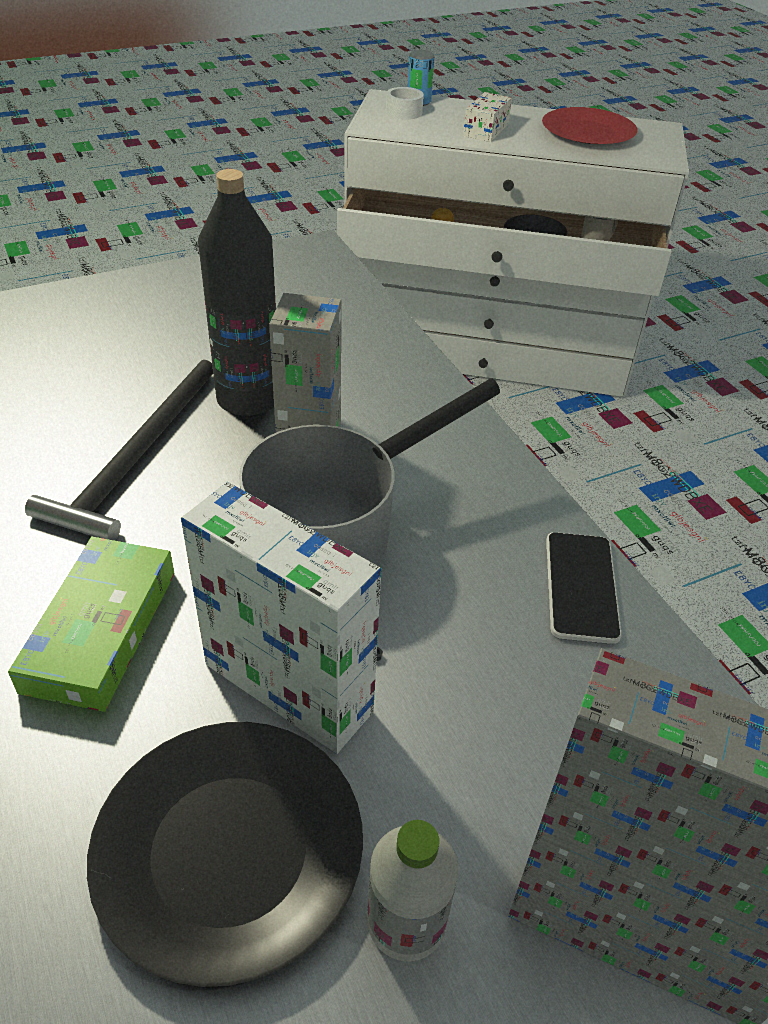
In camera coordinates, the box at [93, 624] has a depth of 88.1 cm.
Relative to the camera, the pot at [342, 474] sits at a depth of 107.3 cm.
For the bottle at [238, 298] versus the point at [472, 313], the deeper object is the point at [472, 313].
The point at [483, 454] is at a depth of 115.0 cm.
